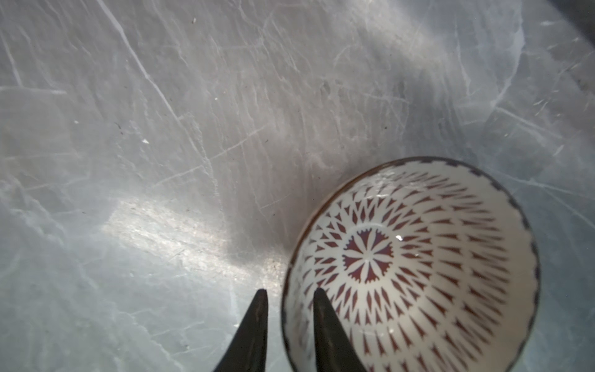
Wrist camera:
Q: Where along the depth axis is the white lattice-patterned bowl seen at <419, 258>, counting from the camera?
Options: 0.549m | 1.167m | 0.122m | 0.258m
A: 0.122m
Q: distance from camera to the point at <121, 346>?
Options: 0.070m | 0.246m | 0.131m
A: 0.131m
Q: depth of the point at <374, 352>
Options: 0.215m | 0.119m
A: 0.119m
